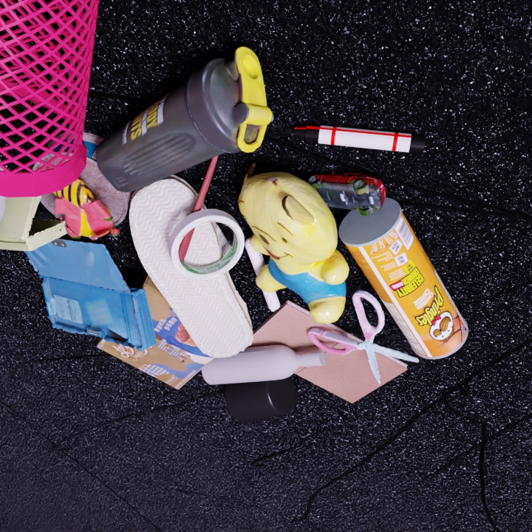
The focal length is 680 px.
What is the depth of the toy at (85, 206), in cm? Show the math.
Opposite edges: (77, 178), (115, 234)
True span across the view ≈ 8.4 cm
Span in pixels = sqrt((115 - 77)^2 + (234 - 178)^2) = 68 px
Distance = focal length * true span / span in pixels = 680 * 8.4 / 68 = 84.0 cm
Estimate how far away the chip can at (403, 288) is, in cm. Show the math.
Opposite edges: (354, 210), (440, 358)
True span across the view ≈ 20.8 cm
Span in pixels = sqrt((440 - 354)^2 + (358 - 210)^2) = 171 px
Distance = focal length * true span / span in pixels = 680 * 20.8 / 171 = 82.7 cm
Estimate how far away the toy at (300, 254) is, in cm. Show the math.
Opposite edges: (280, 171), (315, 321)
True span across the view ≈ 18.1 cm
Span in pixels = sqrt((315 - 280)^2 + (321 - 171)^2) = 154 px
Distance = focal length * true span / span in pixels = 680 * 18.1 / 154 = 79.9 cm
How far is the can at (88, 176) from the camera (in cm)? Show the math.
Opposite edges: (101, 137), (51, 213)
True span across the view ≈ 11.6 cm
Span in pixels = sqrt((101 - 51)^2 + (213 - 137)^2) = 91 px
Distance = focal length * true span / span in pixels = 680 * 11.6 / 91 = 86.7 cm
